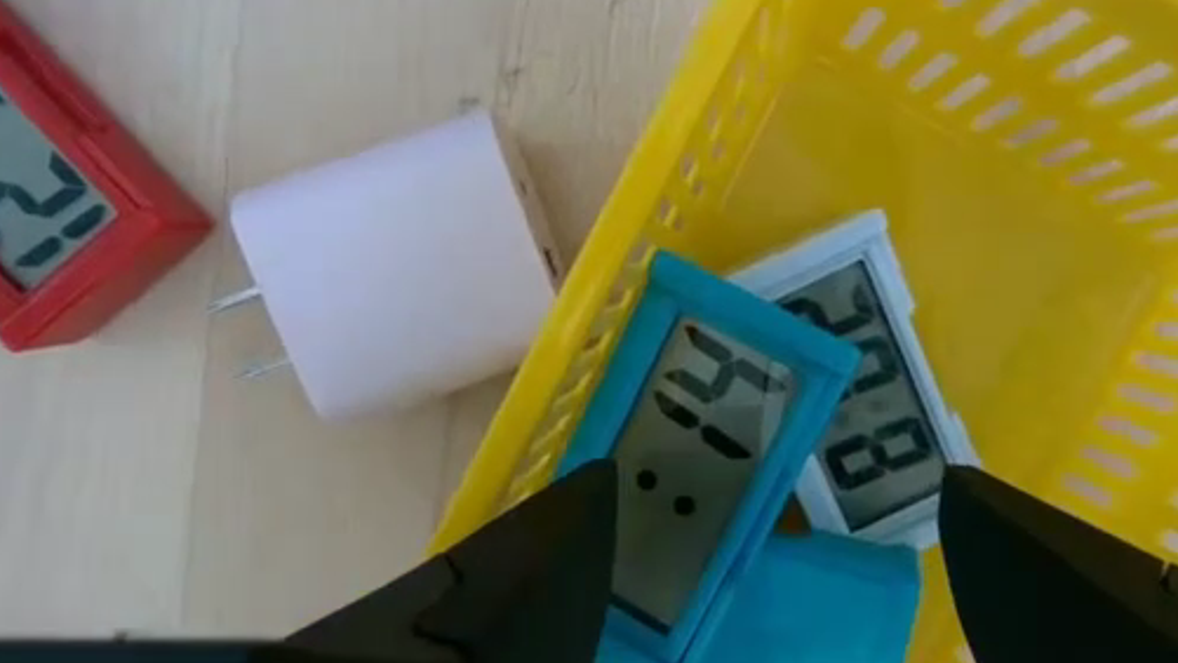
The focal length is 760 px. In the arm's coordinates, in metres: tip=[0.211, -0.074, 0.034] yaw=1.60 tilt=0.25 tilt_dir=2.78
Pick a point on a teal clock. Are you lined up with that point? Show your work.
Teal clock: pixel (699, 461)
Spot straight below the gripper: (767, 482)
Offset right in the image ≈ -0.010 m
Offset up in the image ≈ 0.002 m
Image right, in the arm's axes = (cos(yaw), sin(yaw)) = (cos(1.60), sin(1.60)) = (-0.029, 1.000)
Image up, in the arm's axes = (-sin(yaw), cos(yaw)) = (-1.000, -0.029)
Move = offset right * image right + offset up * image up = -0.010 * (-0.029, 1.000) + 0.002 * (-1.000, -0.029) = (-0.002, -0.010) m
Target = tip + move = (0.211, -0.074) + (-0.002, -0.010) = (0.209, -0.084) m
Length of the move = sqrt((-0.002)^2 + (-0.010)^2) = 0.010 m
Lined up (within 0.02 m)? 0.010 < 0.02, so yes
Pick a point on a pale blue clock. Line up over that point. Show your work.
Pale blue clock: pixel (873, 412)
Spot straight below the gripper: (767, 482)
Offset right in the image ≈ 0.023 m
Offset up in the image ≈ 0.006 m
Image right, in the arm's axes = (cos(yaw), sin(yaw)) = (cos(1.60), sin(1.60)) = (-0.029, 1.000)
Image up, in the arm's axes = (-sin(yaw), cos(yaw)) = (-1.000, -0.029)
Move = offset right * image right + offset up * image up = 0.023 * (-0.029, 1.000) + 0.006 * (-1.000, -0.029) = (-0.007, 0.023) m
Target = tip + move = (0.211, -0.074) + (-0.007, 0.023) = (0.204, -0.051) m
Length of the move = sqrt((-0.007)^2 + 0.023^2) = 0.024 m
Already lined up (within 0.02 m)? 0.024 >= 0.02, so no
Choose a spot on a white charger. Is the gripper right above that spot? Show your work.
White charger: pixel (393, 262)
Spot straight below the gripper: (767, 482)
Offset right in the image ≈ -0.057 m
Offset up in the image ≈ 0.034 m
Image right, in the arm's axes = (cos(yaw), sin(yaw)) = (cos(1.60), sin(1.60)) = (-0.029, 1.000)
Image up, in the arm's axes = (-sin(yaw), cos(yaw)) = (-1.000, -0.029)
Move = offset right * image right + offset up * image up = -0.057 * (-0.029, 1.000) + 0.034 * (-1.000, -0.029) = (-0.032, -0.058) m
Target = tip + move = (0.211, -0.074) + (-0.032, -0.058) = (0.179, -0.132) m
Length of the move = sqrt((-0.032)^2 + (-0.058)^2) = 0.066 m
Lined up (within 0.02 m)? 0.066 >= 0.02, so no
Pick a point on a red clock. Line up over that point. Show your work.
Red clock: pixel (43, 191)
Spot straight below the gripper: (767, 482)
Offset right in the image ≈ -0.118 m
Offset up in the image ≈ 0.046 m
Image right, in the arm's axes = (cos(yaw), sin(yaw)) = (cos(1.60), sin(1.60)) = (-0.029, 1.000)
Image up, in the arm's axes = (-sin(yaw), cos(yaw)) = (-1.000, -0.029)
Move = offset right * image right + offset up * image up = -0.118 * (-0.029, 1.000) + 0.046 * (-1.000, -0.029) = (-0.043, -0.119) m
Target = tip + move = (0.211, -0.074) + (-0.043, -0.119) = (0.168, -0.193) m
Length of the move = sqrt((-0.043)^2 + (-0.119)^2) = 0.127 m
Already lined up (within 0.02 m)? 0.127 >= 0.02, so no
